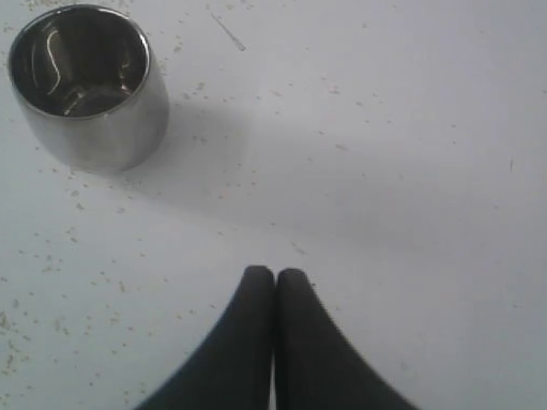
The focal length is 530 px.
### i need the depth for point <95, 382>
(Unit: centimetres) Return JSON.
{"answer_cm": 28.7}

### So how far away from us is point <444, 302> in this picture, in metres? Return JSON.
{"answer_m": 0.314}

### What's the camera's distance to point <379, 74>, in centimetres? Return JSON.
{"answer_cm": 37.7}

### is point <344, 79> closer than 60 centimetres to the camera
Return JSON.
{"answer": true}

